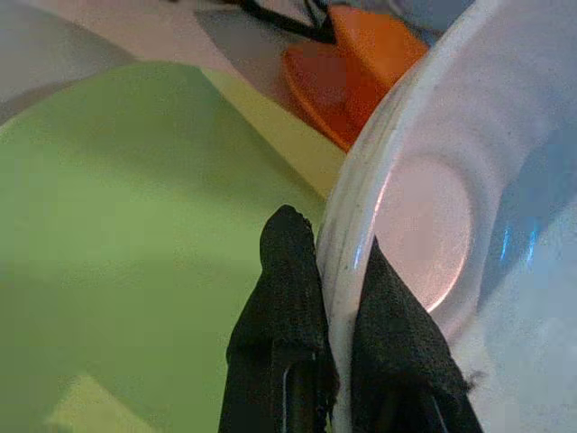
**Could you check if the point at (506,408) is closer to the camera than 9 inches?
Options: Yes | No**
Yes

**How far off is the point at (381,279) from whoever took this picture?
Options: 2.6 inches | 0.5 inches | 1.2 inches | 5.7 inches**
2.6 inches

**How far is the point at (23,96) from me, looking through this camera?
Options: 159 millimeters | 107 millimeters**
159 millimeters

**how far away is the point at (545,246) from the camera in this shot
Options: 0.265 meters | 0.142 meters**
0.142 meters

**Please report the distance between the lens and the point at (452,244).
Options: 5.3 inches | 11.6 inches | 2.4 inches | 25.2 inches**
5.3 inches

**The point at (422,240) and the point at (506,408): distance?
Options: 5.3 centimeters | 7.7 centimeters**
7.7 centimeters

